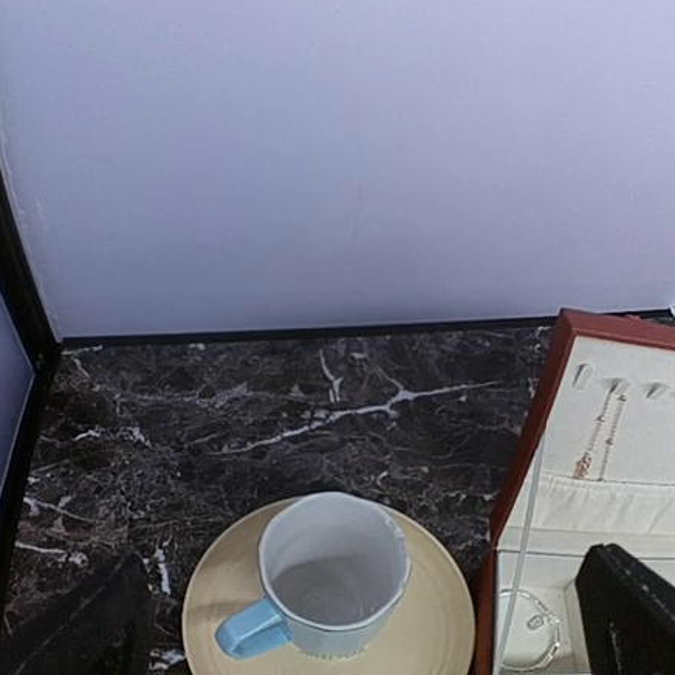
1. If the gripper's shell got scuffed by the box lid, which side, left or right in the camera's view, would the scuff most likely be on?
right
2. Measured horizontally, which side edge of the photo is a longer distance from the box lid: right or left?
left
